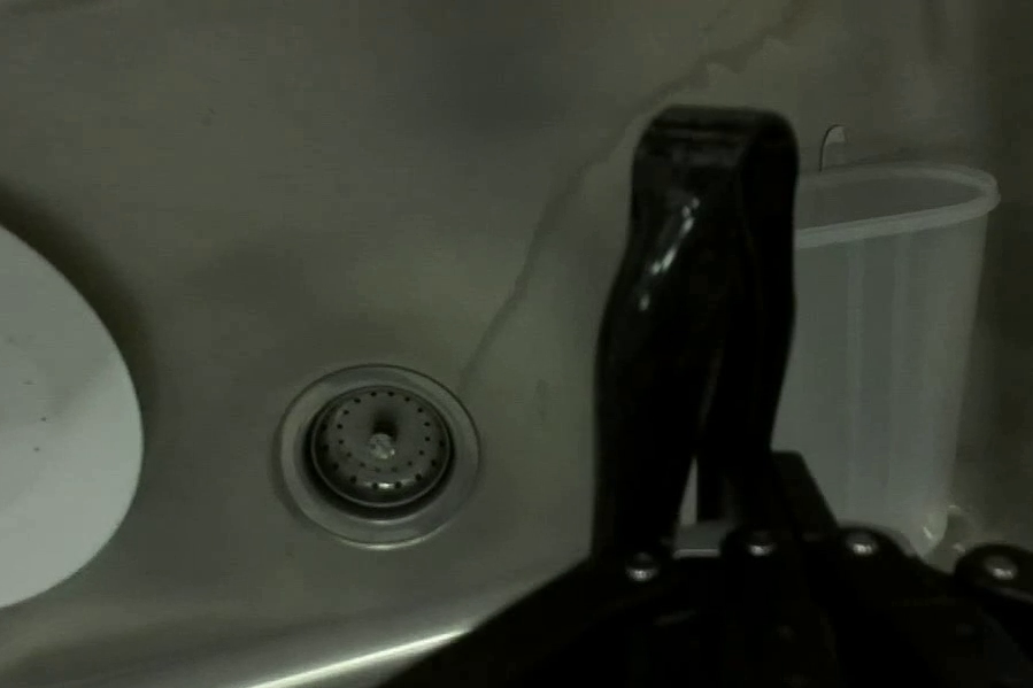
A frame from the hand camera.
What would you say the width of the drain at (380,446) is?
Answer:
About 11.0 cm
